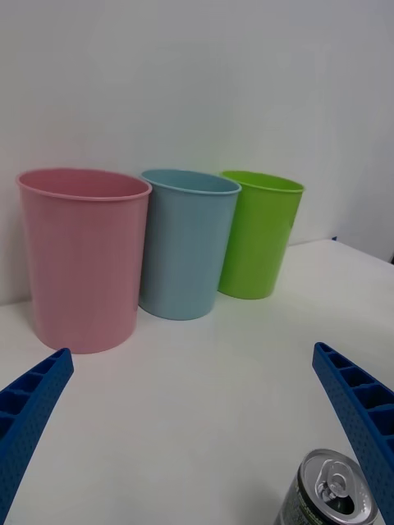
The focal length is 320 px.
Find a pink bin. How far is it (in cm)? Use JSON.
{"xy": [82, 253], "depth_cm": 38.3}
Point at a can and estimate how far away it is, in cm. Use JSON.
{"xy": [328, 490], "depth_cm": 22.2}
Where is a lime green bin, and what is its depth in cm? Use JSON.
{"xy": [257, 233], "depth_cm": 58.4}
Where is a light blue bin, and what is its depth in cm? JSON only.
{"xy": [184, 242], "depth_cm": 49.0}
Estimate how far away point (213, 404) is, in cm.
40.0
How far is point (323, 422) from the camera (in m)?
0.395
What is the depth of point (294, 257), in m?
0.881
